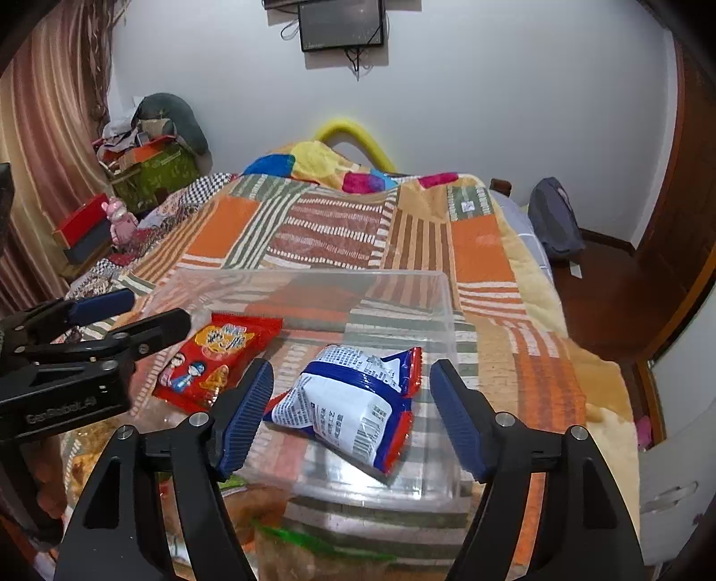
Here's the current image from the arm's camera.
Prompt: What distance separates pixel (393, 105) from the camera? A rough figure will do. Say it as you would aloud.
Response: Forty-four inches.

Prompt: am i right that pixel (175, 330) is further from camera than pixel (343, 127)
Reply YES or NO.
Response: NO.

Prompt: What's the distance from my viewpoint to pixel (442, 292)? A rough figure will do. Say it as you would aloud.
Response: Seven inches.

